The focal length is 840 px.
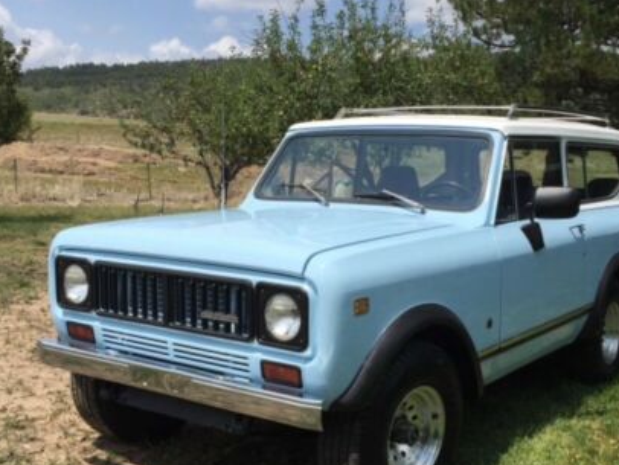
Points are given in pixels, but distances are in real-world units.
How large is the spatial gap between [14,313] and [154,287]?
4818 millimetres

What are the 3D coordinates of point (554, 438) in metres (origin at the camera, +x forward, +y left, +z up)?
(4.82, -1.44, -1.21)

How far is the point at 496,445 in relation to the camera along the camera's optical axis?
4.77 m

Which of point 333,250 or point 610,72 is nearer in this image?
point 333,250

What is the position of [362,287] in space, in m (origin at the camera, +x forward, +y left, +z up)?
(3.46, -0.22, -0.23)

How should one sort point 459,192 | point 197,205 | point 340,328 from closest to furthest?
point 340,328 < point 459,192 < point 197,205

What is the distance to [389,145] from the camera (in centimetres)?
499

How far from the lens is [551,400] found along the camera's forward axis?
557cm

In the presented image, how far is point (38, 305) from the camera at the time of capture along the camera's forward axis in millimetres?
8647

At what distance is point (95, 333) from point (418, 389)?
5.22ft

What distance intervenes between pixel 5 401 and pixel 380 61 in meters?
7.69

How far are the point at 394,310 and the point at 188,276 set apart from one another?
3.02 ft

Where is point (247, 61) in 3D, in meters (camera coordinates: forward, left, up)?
(17.46, 1.25, 3.49)

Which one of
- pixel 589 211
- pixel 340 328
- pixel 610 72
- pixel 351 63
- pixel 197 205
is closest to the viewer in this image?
pixel 340 328

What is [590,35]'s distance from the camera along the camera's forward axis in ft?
56.2

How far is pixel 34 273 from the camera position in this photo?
10.6m

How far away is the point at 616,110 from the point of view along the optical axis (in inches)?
766

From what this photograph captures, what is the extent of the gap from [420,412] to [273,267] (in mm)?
1117

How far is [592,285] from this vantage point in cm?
555

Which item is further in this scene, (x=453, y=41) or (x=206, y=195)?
(x=206, y=195)

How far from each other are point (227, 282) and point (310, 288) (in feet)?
1.41

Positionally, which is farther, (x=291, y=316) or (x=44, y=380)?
(x=44, y=380)

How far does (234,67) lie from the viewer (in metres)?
20.3
